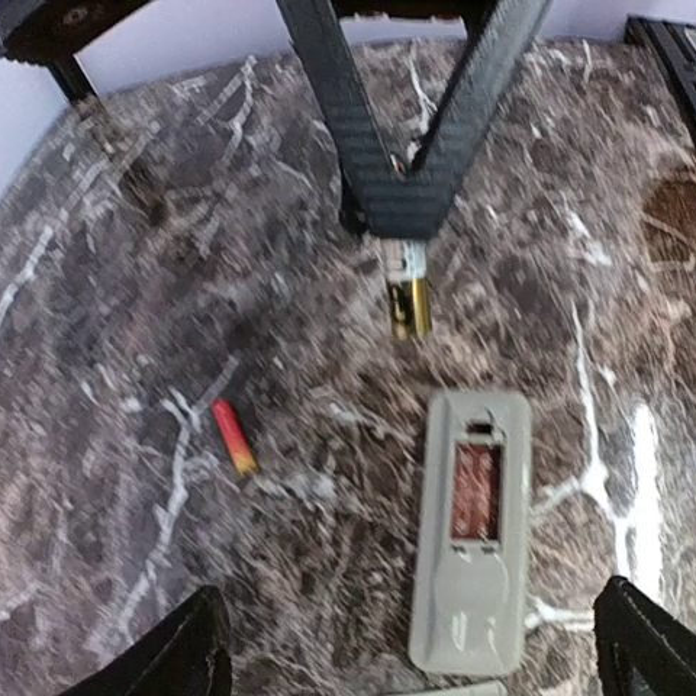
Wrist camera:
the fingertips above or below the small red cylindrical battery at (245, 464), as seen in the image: below
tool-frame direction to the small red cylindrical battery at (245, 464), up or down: down
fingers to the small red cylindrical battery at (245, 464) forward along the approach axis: 13.3 cm
